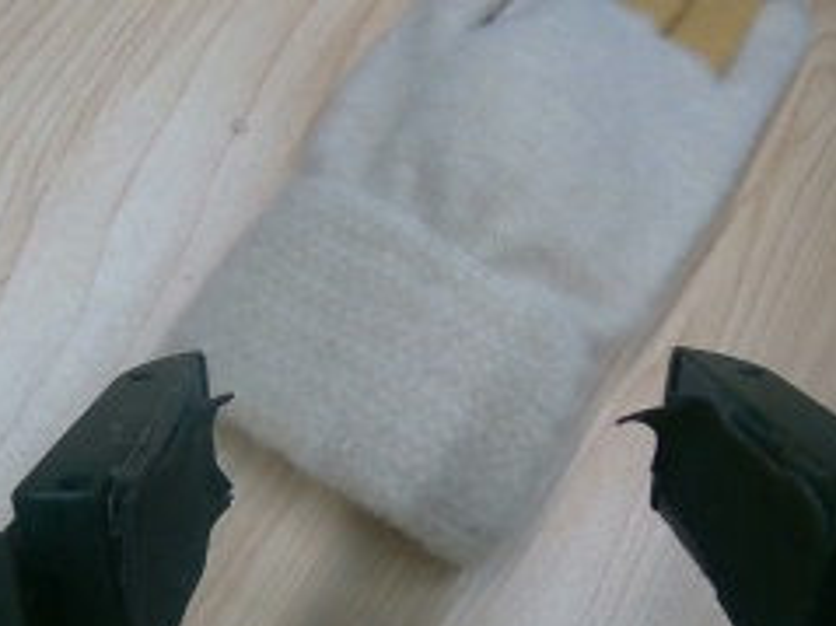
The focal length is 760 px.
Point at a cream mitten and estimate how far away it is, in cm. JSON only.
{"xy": [466, 250], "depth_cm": 14.9}
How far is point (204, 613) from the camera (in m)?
0.140
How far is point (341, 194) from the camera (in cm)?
15.2
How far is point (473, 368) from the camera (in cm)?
14.4
